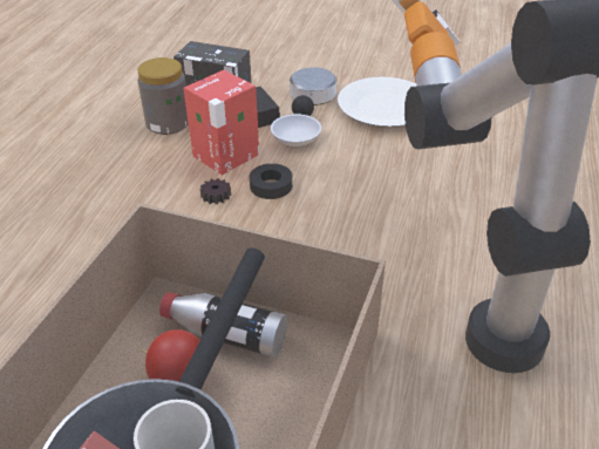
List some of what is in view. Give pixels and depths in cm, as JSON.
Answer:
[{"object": "bowl", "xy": [295, 129], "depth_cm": 111.6}, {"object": "box", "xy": [223, 121], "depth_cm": 97.1}, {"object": "bottle", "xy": [245, 330], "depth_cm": 73.1}]

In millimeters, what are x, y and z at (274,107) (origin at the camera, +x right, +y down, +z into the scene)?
(-42, -198, 1119)

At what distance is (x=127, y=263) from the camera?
0.777 m

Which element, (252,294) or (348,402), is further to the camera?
(252,294)

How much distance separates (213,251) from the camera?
2.569 feet

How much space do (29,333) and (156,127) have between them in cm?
53.9

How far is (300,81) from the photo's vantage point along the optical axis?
1.179 meters

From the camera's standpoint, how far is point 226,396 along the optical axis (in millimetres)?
714

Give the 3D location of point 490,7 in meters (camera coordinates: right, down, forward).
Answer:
(0.434, -0.493, 1.506)

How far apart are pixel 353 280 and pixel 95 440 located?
0.328 m

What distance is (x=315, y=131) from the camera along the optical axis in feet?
3.601

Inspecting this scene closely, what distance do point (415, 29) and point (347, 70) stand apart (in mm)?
495

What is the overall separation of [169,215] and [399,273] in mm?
305

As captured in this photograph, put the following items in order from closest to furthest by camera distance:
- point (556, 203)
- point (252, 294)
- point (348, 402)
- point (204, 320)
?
1. point (556, 203)
2. point (348, 402)
3. point (204, 320)
4. point (252, 294)

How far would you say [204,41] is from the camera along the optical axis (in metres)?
1.383

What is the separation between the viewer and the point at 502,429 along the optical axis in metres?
0.684

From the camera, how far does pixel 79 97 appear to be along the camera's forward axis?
1.210 metres

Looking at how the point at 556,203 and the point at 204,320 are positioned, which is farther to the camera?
the point at 204,320
